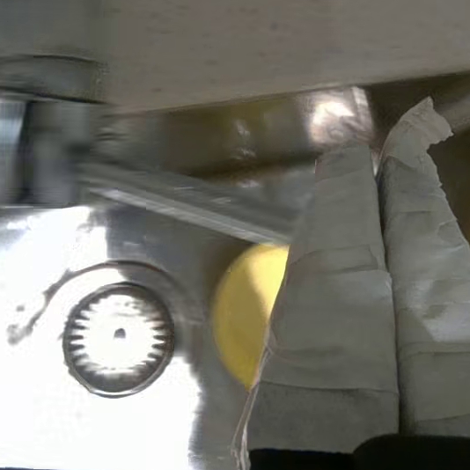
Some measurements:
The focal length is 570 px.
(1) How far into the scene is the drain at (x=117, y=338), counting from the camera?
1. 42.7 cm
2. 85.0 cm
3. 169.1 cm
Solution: 1
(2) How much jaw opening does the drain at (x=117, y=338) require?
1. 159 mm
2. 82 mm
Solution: 2
